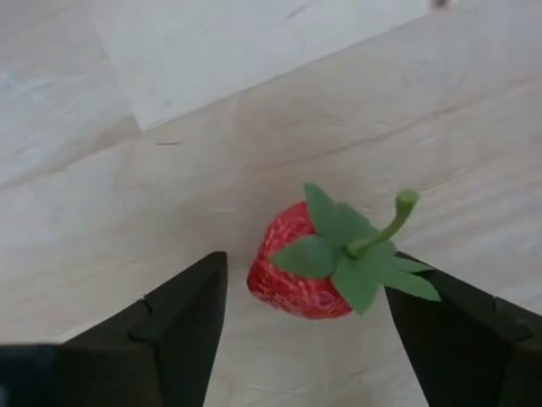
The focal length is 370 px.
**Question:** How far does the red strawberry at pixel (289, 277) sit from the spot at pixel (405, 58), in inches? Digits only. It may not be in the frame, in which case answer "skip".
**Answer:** 2.7

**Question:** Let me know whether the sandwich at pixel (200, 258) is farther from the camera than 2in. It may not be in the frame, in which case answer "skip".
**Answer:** skip

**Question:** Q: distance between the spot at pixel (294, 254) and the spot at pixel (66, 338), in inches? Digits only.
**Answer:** 3.2

